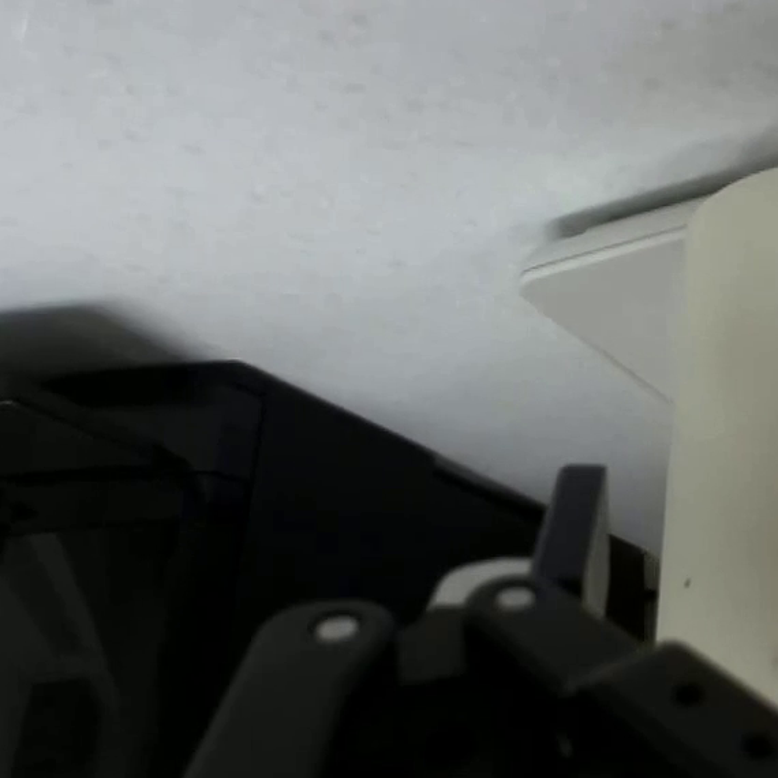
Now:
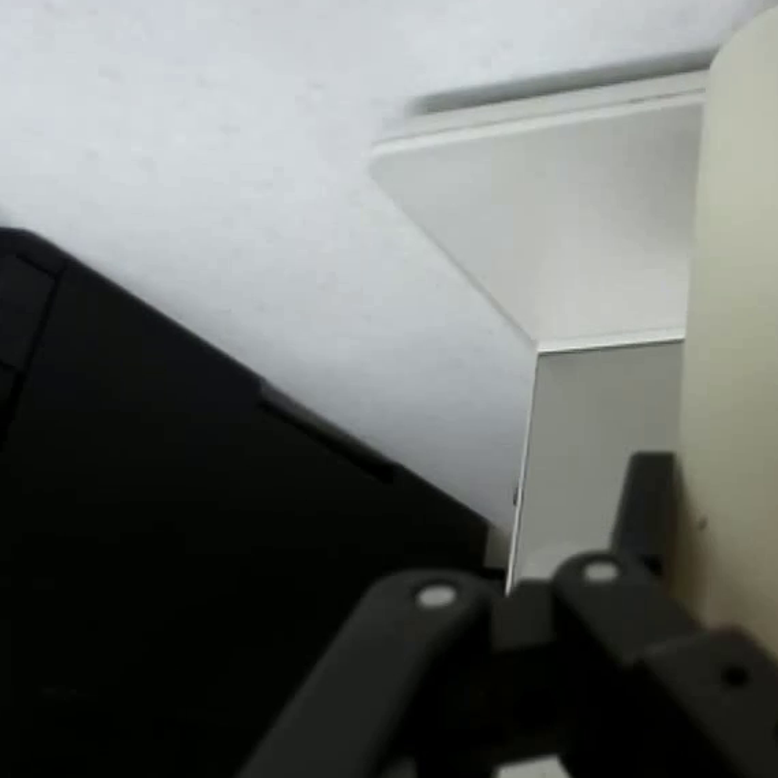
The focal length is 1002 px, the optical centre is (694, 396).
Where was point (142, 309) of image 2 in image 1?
[333, 409]
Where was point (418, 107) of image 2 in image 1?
[554, 228]
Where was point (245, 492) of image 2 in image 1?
[433, 554]
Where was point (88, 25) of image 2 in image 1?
[282, 205]
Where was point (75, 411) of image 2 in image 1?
[292, 507]
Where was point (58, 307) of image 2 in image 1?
[268, 421]
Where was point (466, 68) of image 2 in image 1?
[590, 193]
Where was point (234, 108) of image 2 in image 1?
[400, 248]
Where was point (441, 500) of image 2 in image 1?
hidden
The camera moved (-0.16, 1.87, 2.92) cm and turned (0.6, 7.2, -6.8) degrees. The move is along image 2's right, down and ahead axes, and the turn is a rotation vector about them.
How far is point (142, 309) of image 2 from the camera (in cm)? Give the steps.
In image 1: (333, 409)
Lens distortion: small
With the camera's turn undone = (333, 409) rotated by (-0.6, -7.2, 6.8) degrees = (184, 368)
Parallax in y = 368 − 309 = 59 px
Pixels from centre = 368 − 396 = -28 px
Depth = (focal length × move down − pixels from centre × move ahead) / parallax = (1002 × 1.87 − (-28) × 2.92) / 59 = (1873.74 − (-81.76)) / 59 = 1955.5 / 59 = 33.1 cm
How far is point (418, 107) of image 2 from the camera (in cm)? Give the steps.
In image 1: (554, 228)
Lens distortion: small
With the camera's turn undone = (554, 228) rotated by (-0.6, -7.2, 6.8) degrees = (444, 211)
Parallax in y = 211 − 107 = 104 px
Pixels from centre = 211 − 396 = -185 px
Depth = (focal length × move down − pixels from centre × move ahead) / parallax = (1002 × 1.87 − (-185) × 2.92) / 104 = (1873.74 − (-540.2)) / 104 = 2413.94 / 104 = 23.2 cm
